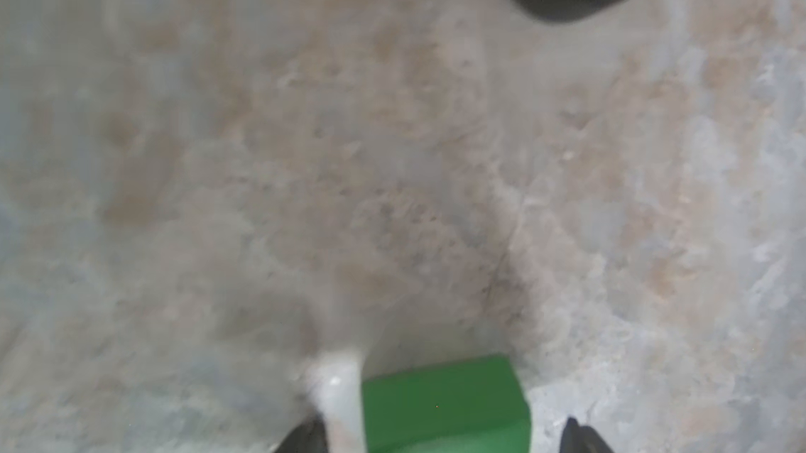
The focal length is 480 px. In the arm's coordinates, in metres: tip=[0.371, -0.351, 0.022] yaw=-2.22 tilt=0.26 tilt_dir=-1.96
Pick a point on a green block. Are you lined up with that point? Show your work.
Green block: at (447, 416)
Spot straight below the gripper: (446, 441)
Gap right in the picture ~ -0.002 m
Gap up in the picture ~ 0.014 m
Picture right, in the arm's axes = (cos(yaw), sin(yaw)) = (cos(-2.22), sin(-2.22)) = (-0.605, -0.797)
Picture up, in the arm's axes = (-sin(yaw), cos(yaw)) = (0.797, -0.605)
Move = gap right * picture right + gap up * picture up = -0.002 * (-0.605, -0.797) + 0.014 * (0.797, -0.605) = (0.012, -0.007) m
Goal = tip + move = (0.371, -0.351) + (0.012, -0.007) = (0.383, -0.358) m
Length of the move = sqrt(0.012**2 + (-0.007)**2) = 0.014 m
Lined up (within 0.02 m)? 0.014 < 0.02, so yes
